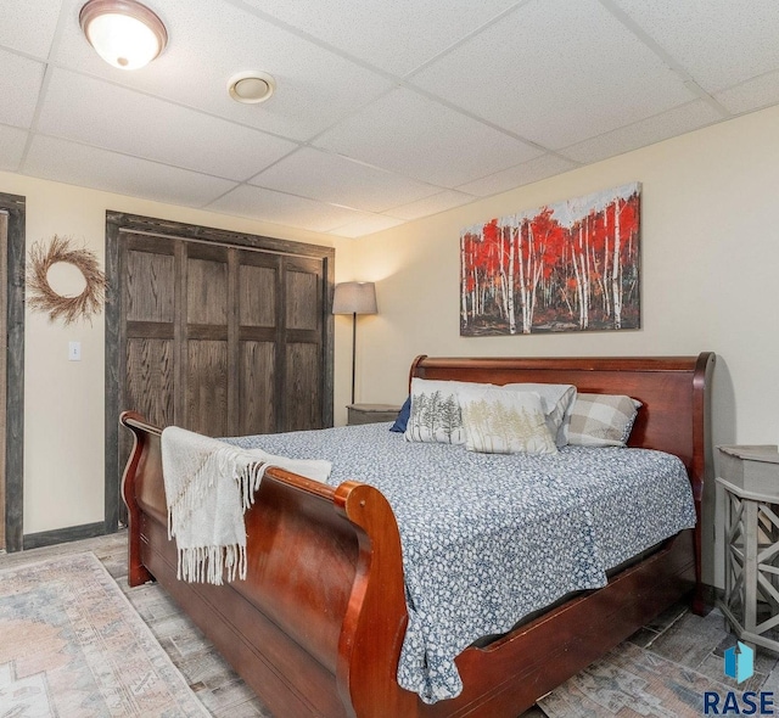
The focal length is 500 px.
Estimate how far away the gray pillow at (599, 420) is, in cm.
244.9
